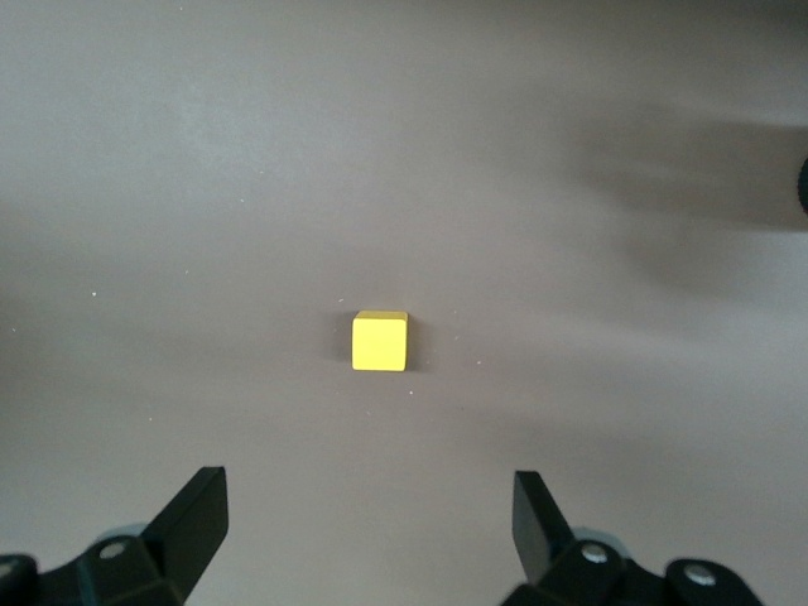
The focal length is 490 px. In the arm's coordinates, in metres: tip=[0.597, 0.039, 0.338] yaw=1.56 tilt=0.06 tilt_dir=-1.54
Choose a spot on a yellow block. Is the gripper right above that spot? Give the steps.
Yellow block: at (380, 331)
Going straight down, the gripper lands at: (414, 323)
Gap right in the picture ≈ -0.029 m
Gap up in the picture ≈ 0.001 m
Picture right, in the arm's axes = (cos(yaw), sin(yaw)) = (cos(1.56), sin(1.56)) = (0.011, 1.000)
Picture up, in the arm's axes = (-sin(yaw), cos(yaw)) = (-1.000, 0.011)
Move = gap right × picture right + gap up × picture up = -0.029 × (0.011, 1.000) + 0.001 × (-1.000, 0.011) = (-0.001, -0.029) m
Target = tip + move = (0.597, 0.039) + (-0.001, -0.029) = (0.596, 0.010) m
Length of the move = √((-0.001)² + (-0.029)²) = 0.029 m
Lined up (within 0.02 m)? 0.029 ≥ 0.02, so no
